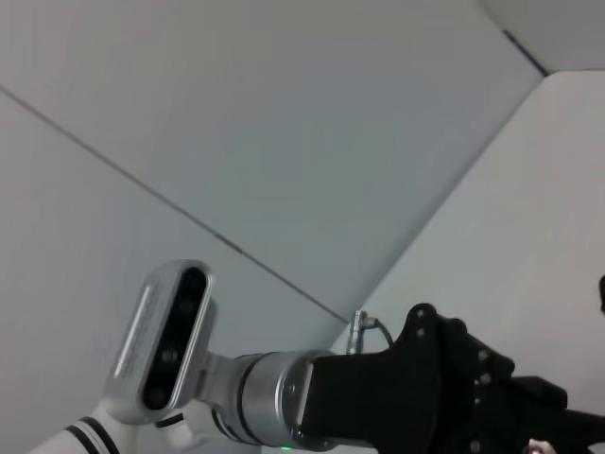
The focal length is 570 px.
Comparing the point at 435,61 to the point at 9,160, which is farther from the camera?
the point at 435,61

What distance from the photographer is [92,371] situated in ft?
2.250

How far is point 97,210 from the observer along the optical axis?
63.9 centimetres

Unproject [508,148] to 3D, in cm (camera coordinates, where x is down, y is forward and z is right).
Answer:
(-9.6, 68.7, 23.8)

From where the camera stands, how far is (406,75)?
0.683 metres

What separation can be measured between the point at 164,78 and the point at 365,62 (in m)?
0.228

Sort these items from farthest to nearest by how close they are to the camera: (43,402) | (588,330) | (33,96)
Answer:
(43,402) → (33,96) → (588,330)

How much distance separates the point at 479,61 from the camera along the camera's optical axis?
70.1cm

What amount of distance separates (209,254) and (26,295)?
0.204 metres

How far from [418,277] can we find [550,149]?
20.1 centimetres

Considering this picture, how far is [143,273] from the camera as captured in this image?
2.203 ft

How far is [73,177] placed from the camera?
0.623 m

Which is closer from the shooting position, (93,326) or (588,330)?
(588,330)

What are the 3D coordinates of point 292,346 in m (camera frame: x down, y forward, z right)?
(0.155, 0.749, -0.021)

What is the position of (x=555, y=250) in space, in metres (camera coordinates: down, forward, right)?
(0.020, 0.525, 0.224)

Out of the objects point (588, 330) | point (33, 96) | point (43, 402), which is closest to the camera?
point (588, 330)

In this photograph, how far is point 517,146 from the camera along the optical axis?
674 mm

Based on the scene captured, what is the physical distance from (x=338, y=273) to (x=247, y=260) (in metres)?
0.122

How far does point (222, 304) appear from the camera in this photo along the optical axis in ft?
2.320

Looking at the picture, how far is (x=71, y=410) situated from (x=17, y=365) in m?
0.084

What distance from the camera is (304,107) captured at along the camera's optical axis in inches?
26.15

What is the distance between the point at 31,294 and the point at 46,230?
77 mm

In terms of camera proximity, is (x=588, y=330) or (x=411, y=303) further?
(x=411, y=303)
